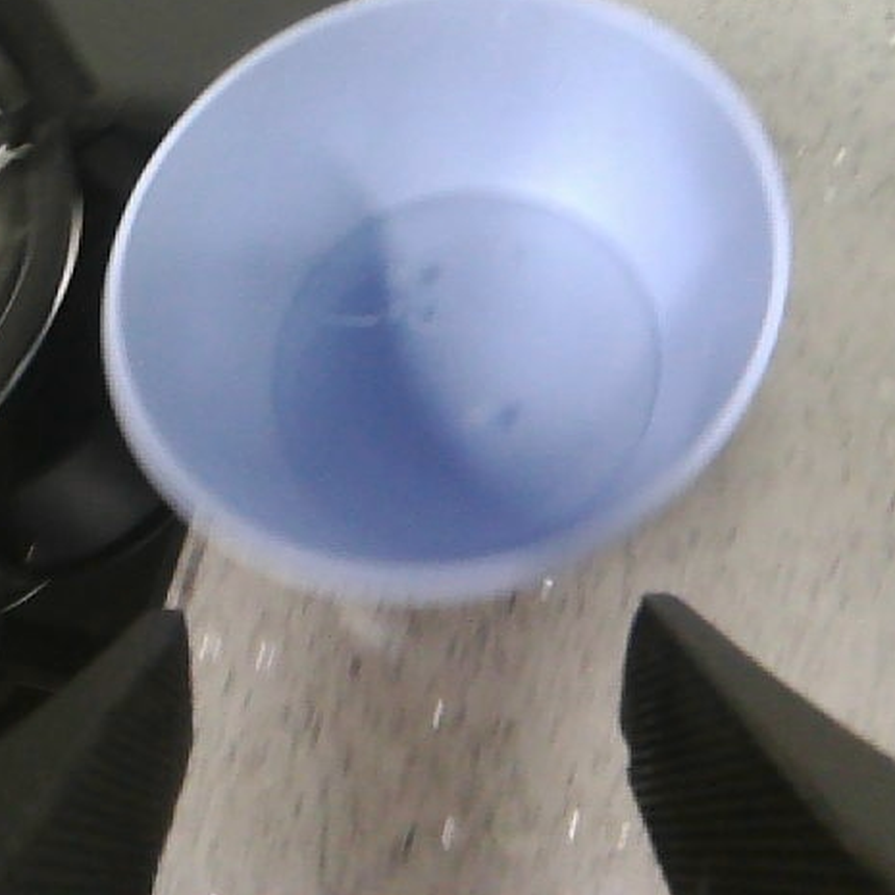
[request] Distance from the end of the fingers to the light-blue bowl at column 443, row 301, please. I need it in m. Answer in JSON.
[reply] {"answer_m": 0.164}
